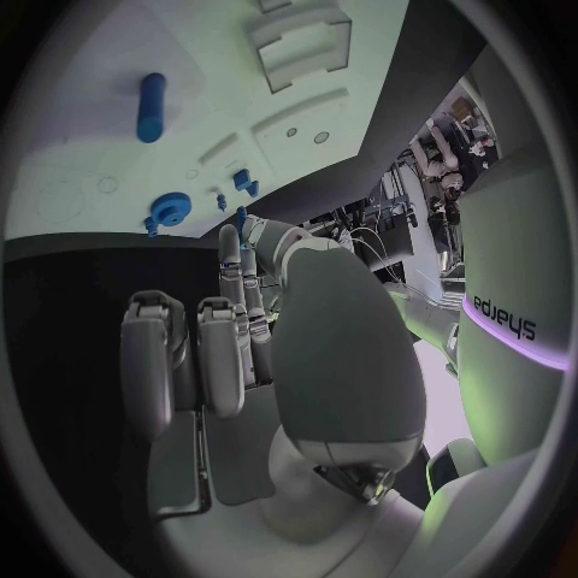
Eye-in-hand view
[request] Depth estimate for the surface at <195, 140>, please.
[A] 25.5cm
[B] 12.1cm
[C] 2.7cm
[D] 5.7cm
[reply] B
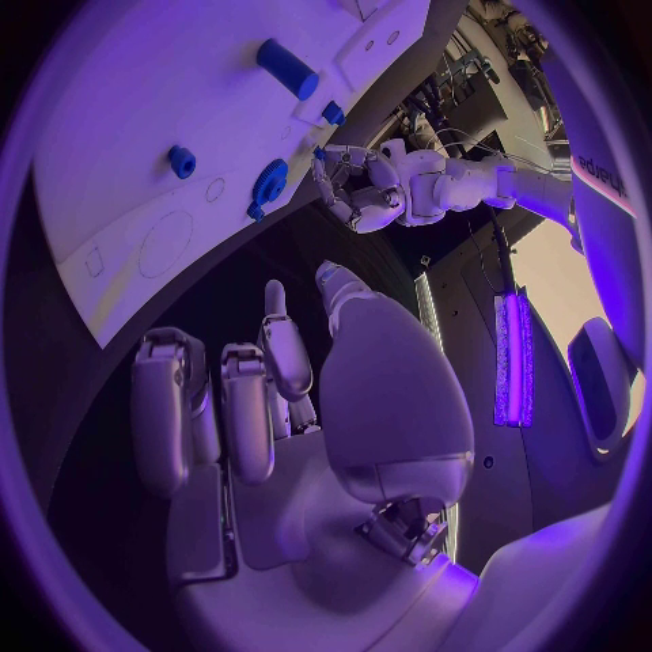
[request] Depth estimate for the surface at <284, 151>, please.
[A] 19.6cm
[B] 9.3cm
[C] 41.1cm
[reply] A
